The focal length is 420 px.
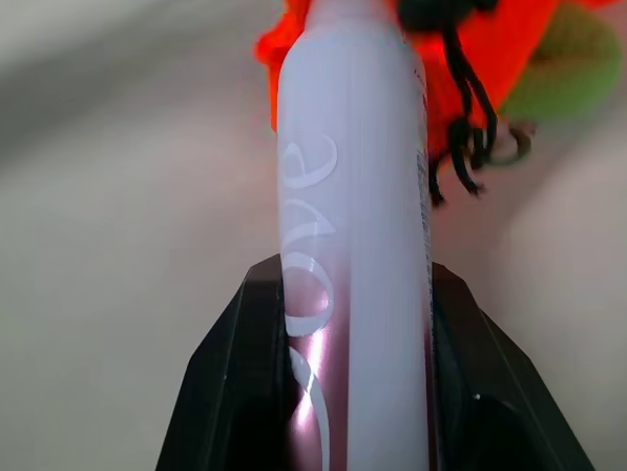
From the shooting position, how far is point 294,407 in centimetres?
6.2

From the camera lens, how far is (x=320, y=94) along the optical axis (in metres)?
0.074

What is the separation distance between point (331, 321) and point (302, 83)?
4.4 cm

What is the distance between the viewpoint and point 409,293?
6.4 centimetres

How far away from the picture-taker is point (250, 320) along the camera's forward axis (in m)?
0.066

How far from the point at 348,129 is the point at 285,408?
46 mm

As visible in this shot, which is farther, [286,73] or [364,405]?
[286,73]

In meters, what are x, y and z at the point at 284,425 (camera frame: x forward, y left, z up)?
(0.061, 0.004, -0.028)

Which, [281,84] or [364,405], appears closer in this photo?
[364,405]

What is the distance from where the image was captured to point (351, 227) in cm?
6.6

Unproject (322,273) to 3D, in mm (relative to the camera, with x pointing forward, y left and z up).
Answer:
(65, -1, -6)

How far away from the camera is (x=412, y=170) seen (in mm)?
72

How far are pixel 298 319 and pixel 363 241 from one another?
16 mm

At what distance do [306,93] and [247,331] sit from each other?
0.044m

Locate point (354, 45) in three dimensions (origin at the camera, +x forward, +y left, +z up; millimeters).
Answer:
(75, -7, 35)

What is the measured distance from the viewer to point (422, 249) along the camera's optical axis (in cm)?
7.0

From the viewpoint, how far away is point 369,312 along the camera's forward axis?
6.2cm

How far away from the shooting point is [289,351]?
0.213ft
